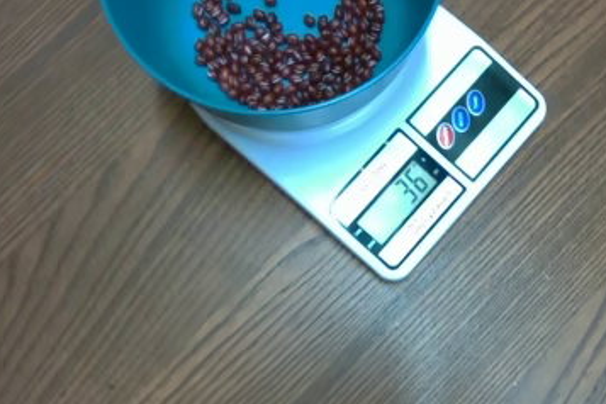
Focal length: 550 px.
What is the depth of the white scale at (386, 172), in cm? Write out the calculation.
Actual size ~ 15.2 cm
Opposite edges: (295, 200), (456, 18)
Size in pixels = sqrt((456 - 295)**2 + (200 - 18)**2) = 243 px
Distance = focal length * actual size / size in pixels = 550 * 15.2 / 243 = 34.4 cm
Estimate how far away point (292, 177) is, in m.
0.33
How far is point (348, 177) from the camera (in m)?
0.33
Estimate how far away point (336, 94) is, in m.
0.31
